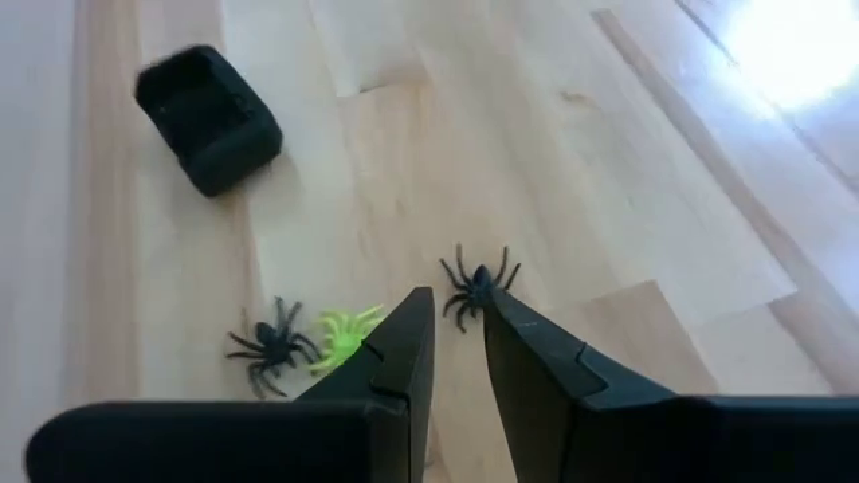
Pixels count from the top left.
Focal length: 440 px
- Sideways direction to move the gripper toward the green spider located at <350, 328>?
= left
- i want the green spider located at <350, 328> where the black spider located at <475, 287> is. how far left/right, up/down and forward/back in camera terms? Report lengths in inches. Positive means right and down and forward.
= (+1.7, -0.5, +0.2)
